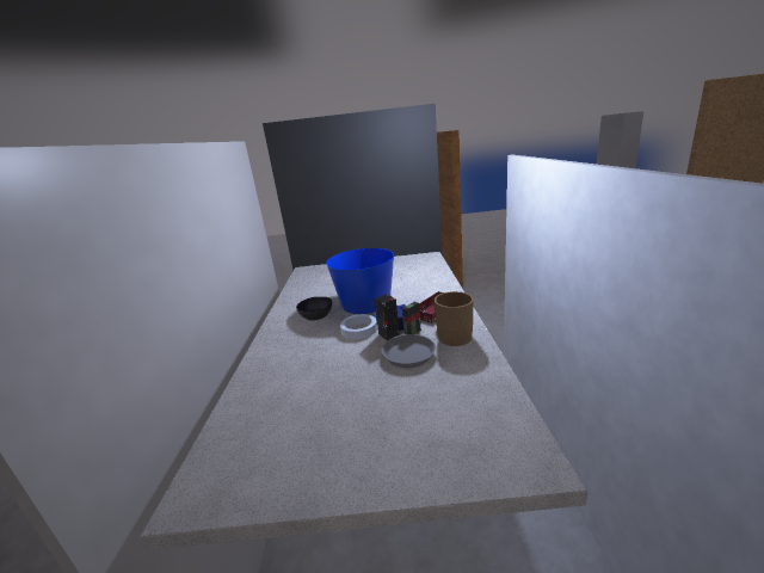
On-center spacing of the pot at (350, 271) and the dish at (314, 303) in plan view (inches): 6.3
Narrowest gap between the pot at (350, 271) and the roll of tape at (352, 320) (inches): 1.7
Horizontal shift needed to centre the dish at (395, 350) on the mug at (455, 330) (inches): 5.3
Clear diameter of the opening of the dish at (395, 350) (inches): 4.7
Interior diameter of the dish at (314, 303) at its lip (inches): 4.1
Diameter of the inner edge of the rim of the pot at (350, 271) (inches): 8.0
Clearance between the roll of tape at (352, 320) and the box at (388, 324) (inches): 0.6
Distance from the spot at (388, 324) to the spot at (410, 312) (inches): 2.4
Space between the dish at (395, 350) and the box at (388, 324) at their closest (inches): 1.1
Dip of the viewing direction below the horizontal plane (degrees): 22
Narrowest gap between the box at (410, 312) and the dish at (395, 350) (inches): 0.6
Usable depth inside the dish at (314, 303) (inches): 1.4
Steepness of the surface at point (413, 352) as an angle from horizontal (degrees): 0
